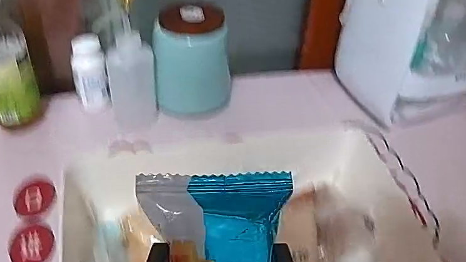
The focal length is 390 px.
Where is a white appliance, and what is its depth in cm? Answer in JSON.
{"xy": [429, 4], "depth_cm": 39.0}
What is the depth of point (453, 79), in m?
0.473
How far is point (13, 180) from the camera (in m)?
0.439
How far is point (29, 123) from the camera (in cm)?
49.7
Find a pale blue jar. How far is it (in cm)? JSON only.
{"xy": [190, 32], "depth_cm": 45.6}
